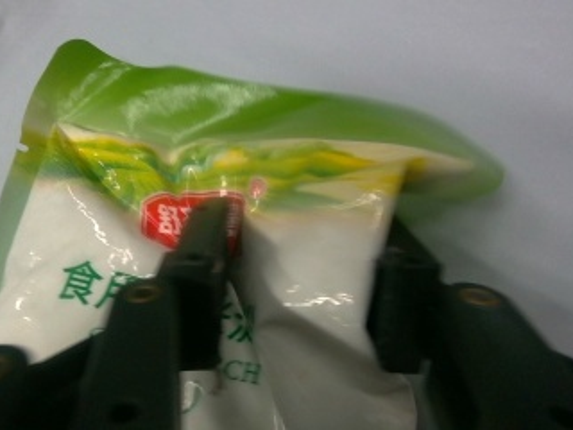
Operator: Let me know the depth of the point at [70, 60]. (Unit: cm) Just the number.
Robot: 11.6
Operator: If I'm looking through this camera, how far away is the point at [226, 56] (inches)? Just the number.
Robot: 6.1
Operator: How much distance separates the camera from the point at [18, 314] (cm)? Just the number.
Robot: 8.2
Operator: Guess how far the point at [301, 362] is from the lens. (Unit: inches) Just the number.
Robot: 3.1
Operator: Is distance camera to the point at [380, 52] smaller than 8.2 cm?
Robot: No.
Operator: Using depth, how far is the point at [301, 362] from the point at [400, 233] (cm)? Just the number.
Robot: 3.4
